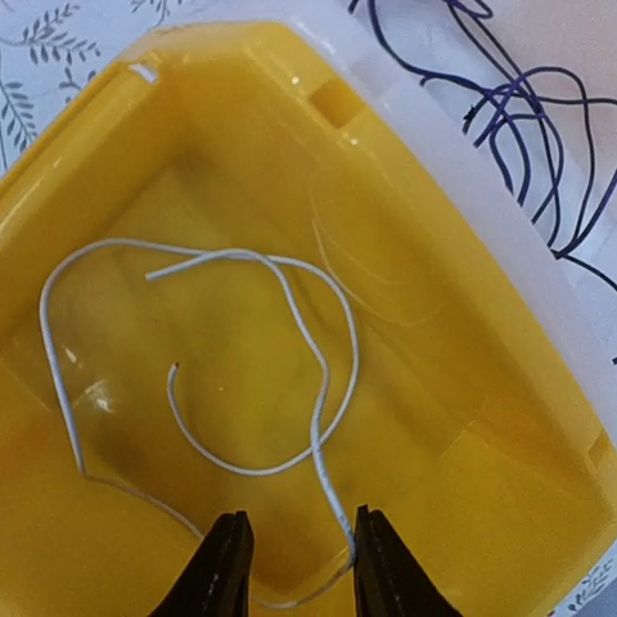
aligned with the yellow bin located at (167, 147) within 4 cm? Yes or no?
Answer: No
How far is the yellow bin located at (167, 147) beyond where the jaws currently end, along the gripper axis?
Answer: 6.4 cm
